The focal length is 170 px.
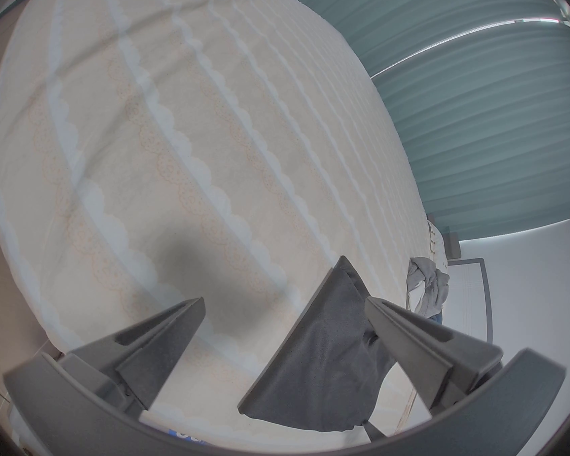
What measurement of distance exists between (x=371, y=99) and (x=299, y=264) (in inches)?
32.74

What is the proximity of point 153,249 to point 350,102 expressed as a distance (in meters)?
0.518

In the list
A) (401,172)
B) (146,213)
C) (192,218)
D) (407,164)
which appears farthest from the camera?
(407,164)

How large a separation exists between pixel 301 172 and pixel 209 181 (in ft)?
0.377

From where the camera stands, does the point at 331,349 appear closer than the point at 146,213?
No

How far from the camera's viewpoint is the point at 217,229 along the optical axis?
0.437 feet

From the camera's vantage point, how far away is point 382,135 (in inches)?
21.76

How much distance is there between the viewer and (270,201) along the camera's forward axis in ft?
0.561

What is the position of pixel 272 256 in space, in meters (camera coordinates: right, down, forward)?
(-0.012, 0.027, 0.164)

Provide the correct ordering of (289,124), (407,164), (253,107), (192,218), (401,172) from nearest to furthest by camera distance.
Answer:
1. (192,218)
2. (253,107)
3. (289,124)
4. (401,172)
5. (407,164)

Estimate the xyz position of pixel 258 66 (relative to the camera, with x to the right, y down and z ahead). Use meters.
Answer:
(-0.036, -0.220, 0.181)

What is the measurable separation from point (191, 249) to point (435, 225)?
2080 millimetres

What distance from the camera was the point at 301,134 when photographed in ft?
0.716

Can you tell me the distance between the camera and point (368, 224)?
31.6 cm

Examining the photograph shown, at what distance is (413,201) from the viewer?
79.5cm

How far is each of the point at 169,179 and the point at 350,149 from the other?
31.5cm

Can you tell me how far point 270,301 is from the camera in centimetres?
15.5

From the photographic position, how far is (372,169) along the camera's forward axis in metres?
0.380

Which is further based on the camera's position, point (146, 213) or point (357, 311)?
point (357, 311)

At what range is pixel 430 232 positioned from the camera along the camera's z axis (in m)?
1.108

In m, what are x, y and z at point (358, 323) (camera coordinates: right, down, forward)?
(0.105, 0.138, 0.223)

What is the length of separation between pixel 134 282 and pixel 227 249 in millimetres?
72

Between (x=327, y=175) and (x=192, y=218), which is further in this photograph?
(x=327, y=175)
